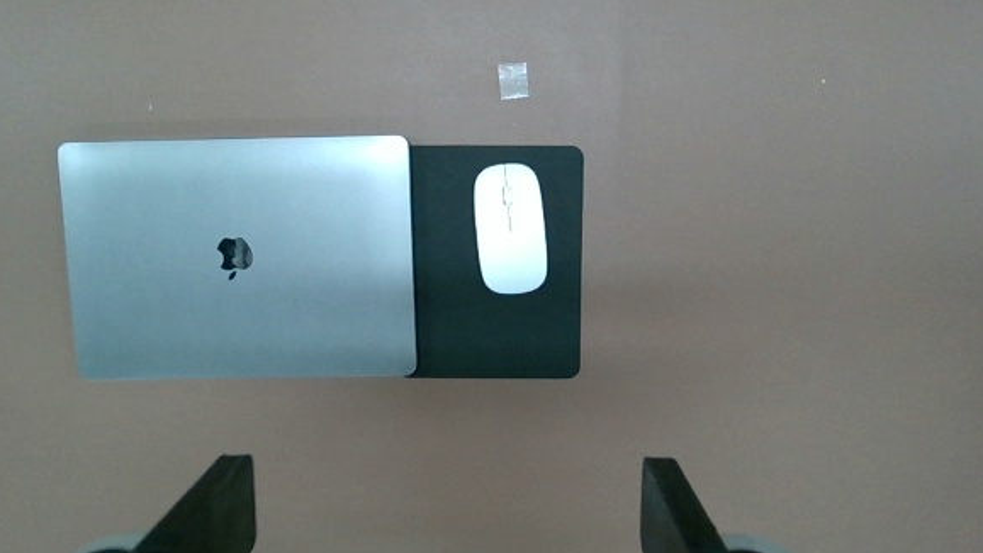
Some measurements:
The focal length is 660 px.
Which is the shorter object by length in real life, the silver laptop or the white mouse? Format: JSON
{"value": "white mouse"}
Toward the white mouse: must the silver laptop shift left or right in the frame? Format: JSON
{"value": "right"}
